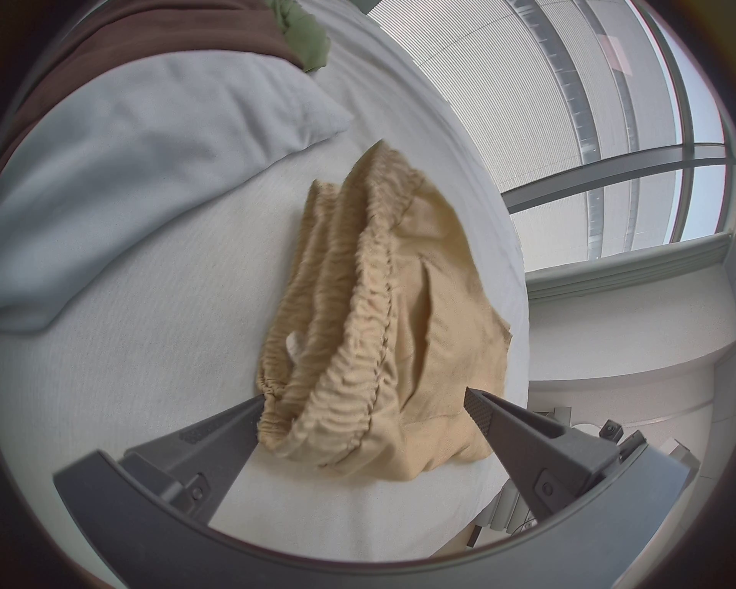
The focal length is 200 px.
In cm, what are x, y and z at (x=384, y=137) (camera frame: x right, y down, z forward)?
(1.9, -18.6, 19.5)

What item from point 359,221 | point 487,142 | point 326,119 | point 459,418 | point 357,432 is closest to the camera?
point 357,432

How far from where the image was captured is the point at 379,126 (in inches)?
7.60

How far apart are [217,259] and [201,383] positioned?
0.061 meters

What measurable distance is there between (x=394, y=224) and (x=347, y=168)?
0.308 feet

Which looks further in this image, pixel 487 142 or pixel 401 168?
pixel 487 142

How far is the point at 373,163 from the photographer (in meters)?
0.088

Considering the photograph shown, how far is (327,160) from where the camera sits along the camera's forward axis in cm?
14.0

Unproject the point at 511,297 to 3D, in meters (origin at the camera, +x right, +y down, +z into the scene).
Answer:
(0.468, 0.007, 0.561)

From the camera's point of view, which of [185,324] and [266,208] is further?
[266,208]

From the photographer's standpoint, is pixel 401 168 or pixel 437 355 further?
pixel 437 355

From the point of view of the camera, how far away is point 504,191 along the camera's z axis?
3.604 ft

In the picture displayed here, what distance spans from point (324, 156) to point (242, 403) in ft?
0.567

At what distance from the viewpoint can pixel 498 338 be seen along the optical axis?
34.8 cm

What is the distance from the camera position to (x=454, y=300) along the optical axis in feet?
0.561

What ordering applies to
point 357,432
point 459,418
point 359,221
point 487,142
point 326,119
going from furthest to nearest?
point 487,142, point 459,418, point 326,119, point 359,221, point 357,432

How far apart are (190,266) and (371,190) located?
94mm

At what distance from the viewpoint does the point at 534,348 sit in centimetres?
145.3

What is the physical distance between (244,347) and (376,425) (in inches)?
2.84

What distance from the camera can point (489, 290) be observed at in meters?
0.360

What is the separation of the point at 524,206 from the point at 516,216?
0.315 ft

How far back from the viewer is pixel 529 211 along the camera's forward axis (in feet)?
3.389

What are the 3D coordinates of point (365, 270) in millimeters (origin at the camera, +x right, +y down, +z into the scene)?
(-1, -10, 77)
